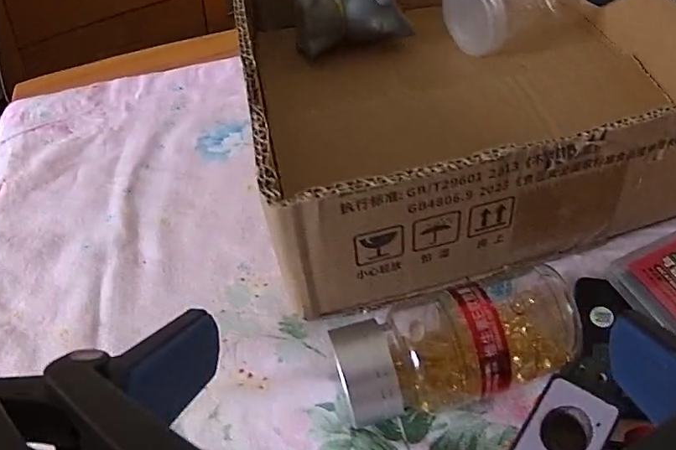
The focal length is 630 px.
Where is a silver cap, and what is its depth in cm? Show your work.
Pixel: (363, 360)
Edges: (339, 379), (393, 365)
Size in the image = √((393 − 339)² + (379 − 365)²) = 56 px
Actual size ≈ 1.9 cm
Distance = focal length × actual size / size in the image = 630 × 1.9 / 56 = 21.4 cm
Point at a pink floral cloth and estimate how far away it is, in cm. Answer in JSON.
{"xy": [121, 209], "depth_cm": 31.6}
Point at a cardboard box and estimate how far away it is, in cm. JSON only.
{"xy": [359, 148], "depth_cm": 33.5}
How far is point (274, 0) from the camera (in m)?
0.416
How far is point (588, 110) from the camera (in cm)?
35.9
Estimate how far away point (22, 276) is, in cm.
27.8
